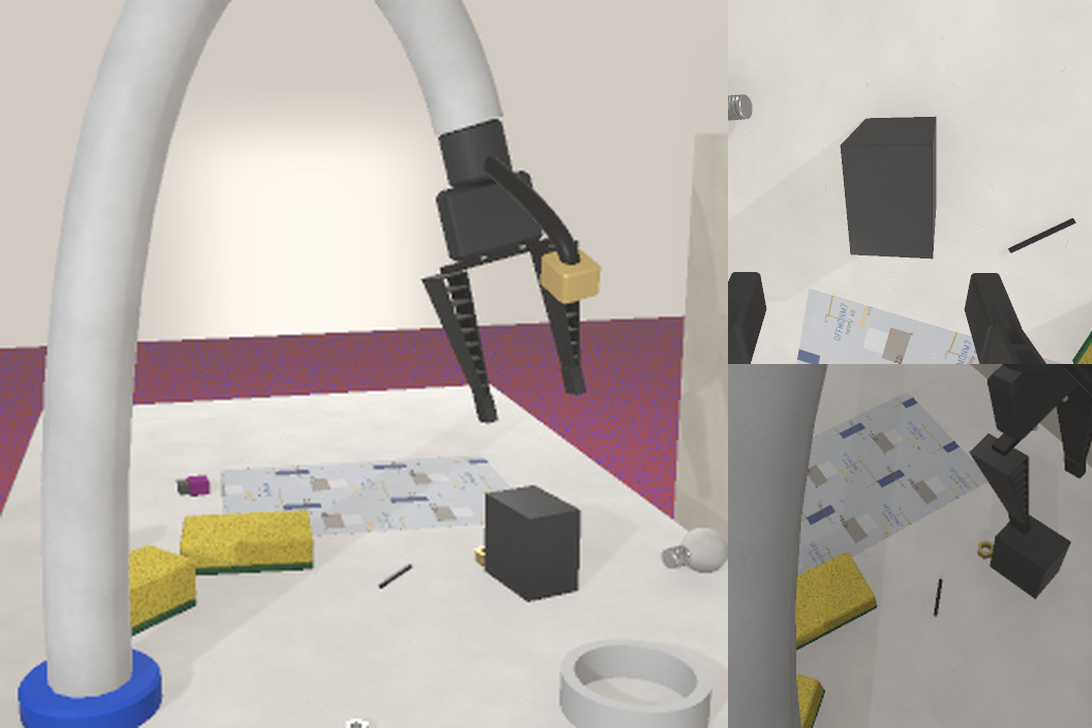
Measured from the camera, the block near (891, 186) is 0.200 meters away.
The surface at (905, 317) is more remote from the camera than the surface at (878, 9) by 0.085 meters.
The actual distance between the block near (891, 186) and the surface at (1076, 102) is close to 0.131 meters.
The distance separating the surface at (878, 9) and the surface at (1033, 132) is roughly 0.126 meters.
